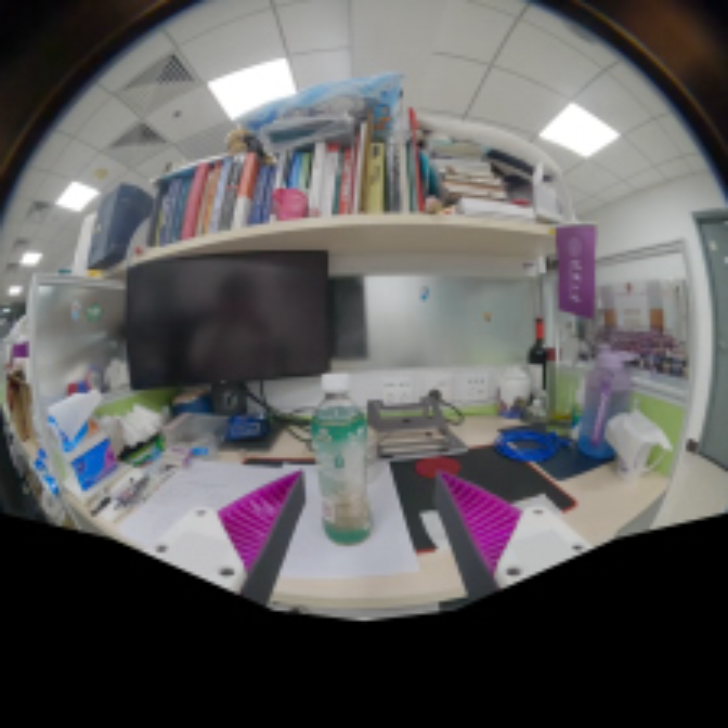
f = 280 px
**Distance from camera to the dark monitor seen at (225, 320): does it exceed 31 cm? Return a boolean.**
True

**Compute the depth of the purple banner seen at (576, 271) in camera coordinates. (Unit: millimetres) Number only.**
452

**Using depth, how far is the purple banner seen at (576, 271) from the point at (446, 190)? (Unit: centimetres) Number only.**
33.2

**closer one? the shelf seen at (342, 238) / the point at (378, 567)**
point at (378, 567)

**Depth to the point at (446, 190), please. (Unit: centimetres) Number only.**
51.4

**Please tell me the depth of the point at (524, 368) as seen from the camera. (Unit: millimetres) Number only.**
784

